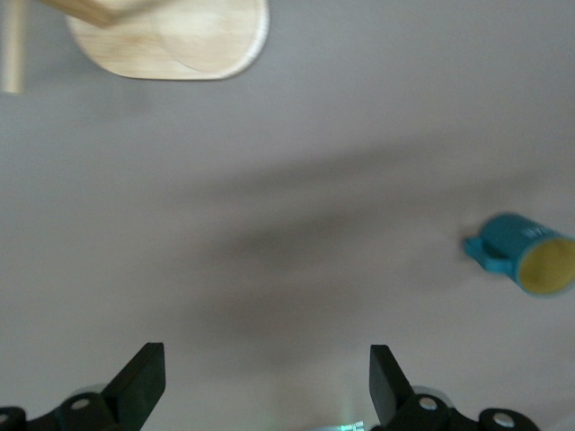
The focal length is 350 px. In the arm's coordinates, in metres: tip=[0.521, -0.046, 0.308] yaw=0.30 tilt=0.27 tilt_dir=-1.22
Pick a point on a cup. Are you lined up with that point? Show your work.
Cup: at (514, 246)
Going straight down, the gripper lands at: (278, 183)
Error right in the picture ≈ 0.282 m
Error up in the picture ≈ -0.064 m
Picture right, in the arm's axes = (cos(yaw), sin(yaw)) = (cos(0.30), sin(0.30)) = (0.955, 0.296)
Picture up, in the arm's axes = (-sin(yaw), cos(yaw)) = (-0.296, 0.955)
Move = error right * picture right + error up * picture up = 0.282 * (0.955, 0.296) + (-0.064) * (-0.296, 0.955) = (0.288, 0.022) m
Target = tip + move = (0.521, -0.046) + (0.288, 0.022) = (0.809, -0.024) m
Length of the move = sqrt(0.288^2 + 0.022^2) = 0.289 m
Lined up (within 0.02 m)? 0.289 >= 0.02, so no
